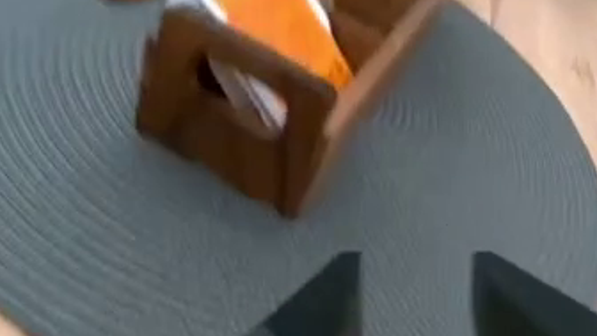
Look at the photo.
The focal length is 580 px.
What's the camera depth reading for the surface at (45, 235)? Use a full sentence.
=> From the lens, the surface at (45, 235) is about 20.5 centimetres away.
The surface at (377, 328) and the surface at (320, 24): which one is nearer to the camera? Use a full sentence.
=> The nearer to the camera, of the surface at (377, 328) and the surface at (320, 24), is the surface at (377, 328).
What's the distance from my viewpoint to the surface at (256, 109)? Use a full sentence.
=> Judging by eye, the surface at (256, 109) is 22.2 centimetres from the camera.
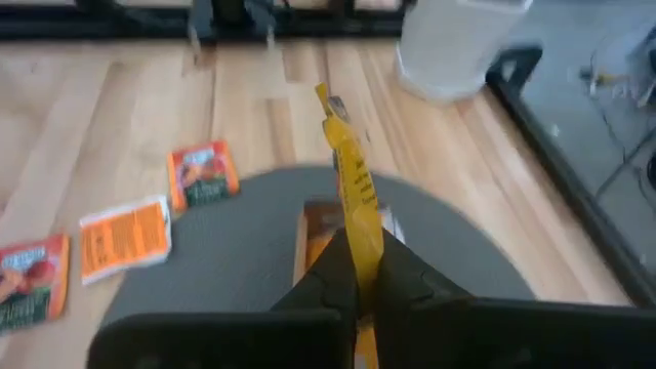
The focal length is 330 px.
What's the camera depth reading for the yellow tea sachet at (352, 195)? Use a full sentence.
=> From the lens, the yellow tea sachet at (352, 195) is about 9.3 centimetres away.
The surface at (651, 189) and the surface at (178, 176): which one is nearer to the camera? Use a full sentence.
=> The nearer to the camera, of the surface at (651, 189) and the surface at (178, 176), is the surface at (178, 176).
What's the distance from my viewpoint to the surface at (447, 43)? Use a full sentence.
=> Judging by eye, the surface at (447, 43) is 38.7 centimetres from the camera.
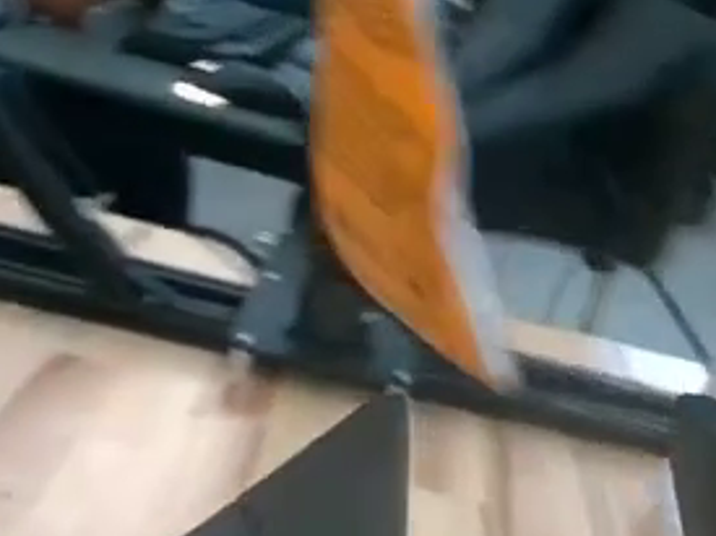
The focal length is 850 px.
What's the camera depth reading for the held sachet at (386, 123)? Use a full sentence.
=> From the lens, the held sachet at (386, 123) is about 13.9 centimetres away.
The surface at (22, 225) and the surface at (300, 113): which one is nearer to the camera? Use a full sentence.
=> The nearer to the camera, of the surface at (22, 225) and the surface at (300, 113), is the surface at (22, 225).
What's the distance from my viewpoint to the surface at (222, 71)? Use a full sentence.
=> Judging by eye, the surface at (222, 71) is 94.0 centimetres from the camera.
